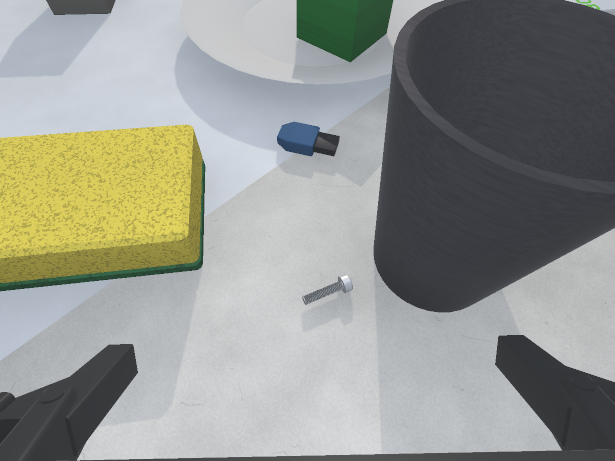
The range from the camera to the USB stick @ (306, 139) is 19.5 cm.
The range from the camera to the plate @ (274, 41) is 25.2 cm.
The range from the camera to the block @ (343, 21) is 22.2 cm.
